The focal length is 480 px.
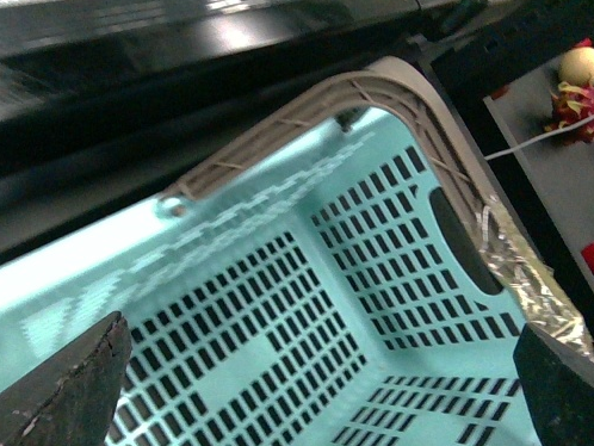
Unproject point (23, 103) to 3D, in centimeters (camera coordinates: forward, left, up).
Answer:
(25.4, 14.9, 6.5)

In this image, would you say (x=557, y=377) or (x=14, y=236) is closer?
(x=557, y=377)

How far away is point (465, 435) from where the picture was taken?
1.242ft

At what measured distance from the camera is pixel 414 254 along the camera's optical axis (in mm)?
468

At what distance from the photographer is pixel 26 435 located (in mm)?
62

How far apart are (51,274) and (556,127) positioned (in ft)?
3.343

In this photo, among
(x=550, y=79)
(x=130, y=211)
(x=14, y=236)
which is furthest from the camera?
(x=550, y=79)

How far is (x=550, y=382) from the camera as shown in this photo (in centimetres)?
8.8

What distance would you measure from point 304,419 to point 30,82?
1.243ft

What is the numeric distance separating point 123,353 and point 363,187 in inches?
15.46

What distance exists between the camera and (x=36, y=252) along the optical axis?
19.8 centimetres

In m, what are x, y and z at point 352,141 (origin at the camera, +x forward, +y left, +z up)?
(0.378, -0.043, 0.063)

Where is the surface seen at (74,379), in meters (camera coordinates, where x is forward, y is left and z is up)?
(0.074, 0.036, -0.025)

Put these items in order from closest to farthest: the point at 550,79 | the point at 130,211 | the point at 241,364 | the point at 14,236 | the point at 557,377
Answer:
the point at 557,377 < the point at 130,211 < the point at 14,236 < the point at 241,364 < the point at 550,79

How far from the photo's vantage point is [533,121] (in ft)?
3.165

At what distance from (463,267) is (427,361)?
12.5 centimetres

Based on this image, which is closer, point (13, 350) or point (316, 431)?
point (13, 350)

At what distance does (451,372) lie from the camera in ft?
1.563

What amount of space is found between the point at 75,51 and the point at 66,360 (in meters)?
0.258

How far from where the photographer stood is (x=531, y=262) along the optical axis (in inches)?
7.33

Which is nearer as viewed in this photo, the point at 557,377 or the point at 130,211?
the point at 557,377

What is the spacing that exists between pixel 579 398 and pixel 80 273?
19.3 cm

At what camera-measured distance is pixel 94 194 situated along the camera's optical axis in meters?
0.356
